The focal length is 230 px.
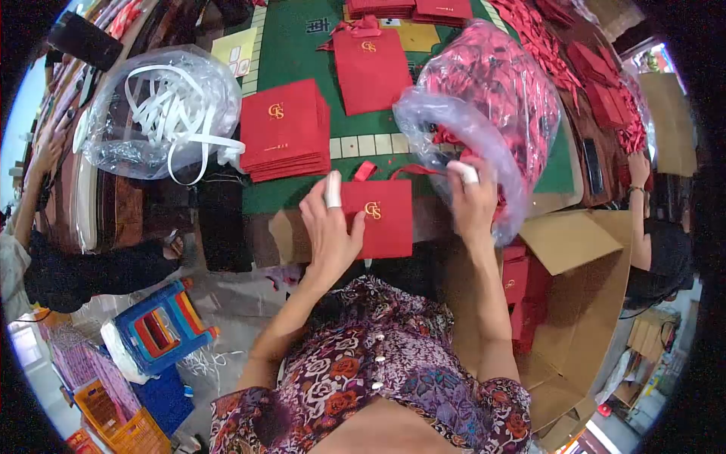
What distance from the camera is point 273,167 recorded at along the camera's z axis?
36.5cm

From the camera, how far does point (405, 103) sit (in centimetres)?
37.3

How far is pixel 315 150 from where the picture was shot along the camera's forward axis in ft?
1.170

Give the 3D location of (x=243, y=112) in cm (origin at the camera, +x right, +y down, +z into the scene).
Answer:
(-19.7, -20.4, 35.2)

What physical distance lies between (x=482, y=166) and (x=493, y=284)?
0.195m

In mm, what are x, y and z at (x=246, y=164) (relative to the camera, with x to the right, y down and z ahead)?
(-180, -103, 358)

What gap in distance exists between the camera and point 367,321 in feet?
1.196

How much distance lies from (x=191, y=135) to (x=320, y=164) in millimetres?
212

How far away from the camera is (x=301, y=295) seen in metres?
0.347

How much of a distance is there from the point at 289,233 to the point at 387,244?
7.18 inches

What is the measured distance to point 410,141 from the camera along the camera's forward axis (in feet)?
1.272

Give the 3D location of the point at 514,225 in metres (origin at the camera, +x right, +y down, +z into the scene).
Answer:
(0.305, 0.001, 0.366)

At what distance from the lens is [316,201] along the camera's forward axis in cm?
33.7

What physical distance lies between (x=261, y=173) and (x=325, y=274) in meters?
0.202

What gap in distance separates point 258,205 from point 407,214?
0.277 m

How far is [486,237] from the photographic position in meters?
0.317

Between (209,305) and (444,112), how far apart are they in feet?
3.755

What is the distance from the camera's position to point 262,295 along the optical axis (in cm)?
92.5
